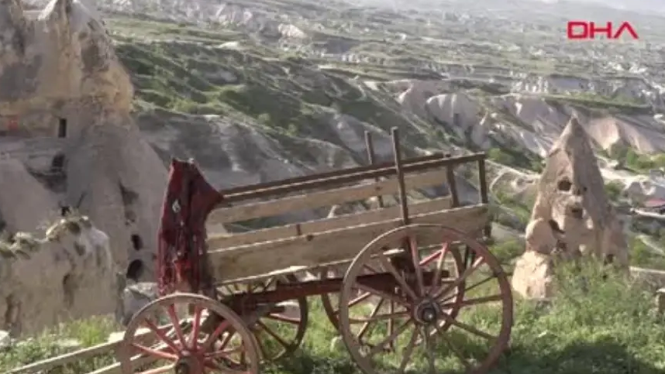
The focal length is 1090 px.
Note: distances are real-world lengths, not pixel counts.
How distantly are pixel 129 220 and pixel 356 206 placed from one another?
635cm

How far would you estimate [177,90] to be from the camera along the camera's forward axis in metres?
64.3

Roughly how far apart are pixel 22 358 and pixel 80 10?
1912 cm

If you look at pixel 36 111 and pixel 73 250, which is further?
pixel 36 111

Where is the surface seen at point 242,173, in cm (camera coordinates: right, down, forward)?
(-381, -59, 4638)

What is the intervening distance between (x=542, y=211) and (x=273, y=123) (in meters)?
46.1

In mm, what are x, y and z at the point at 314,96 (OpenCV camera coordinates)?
(-1271, -6316, 76070)

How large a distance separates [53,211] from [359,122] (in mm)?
43797

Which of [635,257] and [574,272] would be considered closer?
[574,272]

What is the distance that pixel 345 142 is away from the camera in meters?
64.8

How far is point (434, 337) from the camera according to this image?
823cm

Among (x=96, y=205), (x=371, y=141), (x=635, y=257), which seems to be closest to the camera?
(x=371, y=141)

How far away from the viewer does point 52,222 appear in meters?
21.8

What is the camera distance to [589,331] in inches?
355

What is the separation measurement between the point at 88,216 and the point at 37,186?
209 cm

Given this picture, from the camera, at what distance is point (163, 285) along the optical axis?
26.7 feet

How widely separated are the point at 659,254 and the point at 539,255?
113 feet

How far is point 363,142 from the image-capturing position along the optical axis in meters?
63.9

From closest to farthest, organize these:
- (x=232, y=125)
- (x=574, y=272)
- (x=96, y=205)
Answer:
(x=574, y=272) → (x=96, y=205) → (x=232, y=125)

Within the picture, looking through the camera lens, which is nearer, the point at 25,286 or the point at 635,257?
the point at 25,286

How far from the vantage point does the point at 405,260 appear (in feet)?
26.6

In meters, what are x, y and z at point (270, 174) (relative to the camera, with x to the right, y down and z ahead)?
(-2.63, -0.53, 46.54)

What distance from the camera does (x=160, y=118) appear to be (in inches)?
1900
